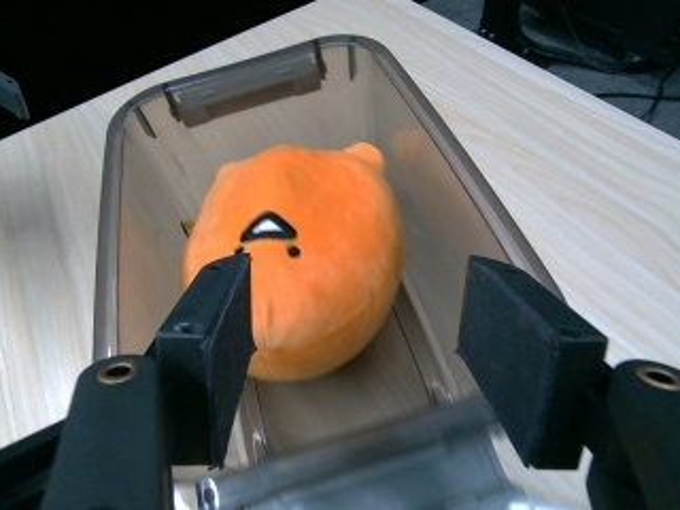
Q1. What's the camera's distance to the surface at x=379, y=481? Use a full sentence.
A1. The distance from the camera to the surface at x=379, y=481 is 14.8 centimeters.

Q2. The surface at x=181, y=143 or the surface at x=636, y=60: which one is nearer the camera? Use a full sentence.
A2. Looking at the surface at x=181, y=143 and the surface at x=636, y=60, what sits nearer the lens is the surface at x=181, y=143.

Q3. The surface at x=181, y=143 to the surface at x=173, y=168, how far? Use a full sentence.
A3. The estimated distance from the surface at x=173, y=168 to the surface at x=181, y=143 is 1.7 centimeters.

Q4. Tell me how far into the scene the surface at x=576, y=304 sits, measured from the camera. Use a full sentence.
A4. The distance between the camera and the surface at x=576, y=304 comes out to 29.8 centimeters.

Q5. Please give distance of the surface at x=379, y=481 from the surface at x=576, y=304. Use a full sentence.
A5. The surface at x=379, y=481 and the surface at x=576, y=304 are 20.6 centimeters apart.

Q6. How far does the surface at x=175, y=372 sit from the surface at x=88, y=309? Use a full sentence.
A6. In the real scene, the surface at x=88, y=309 and the surface at x=175, y=372 are separated by 31.5 centimeters, point to point.

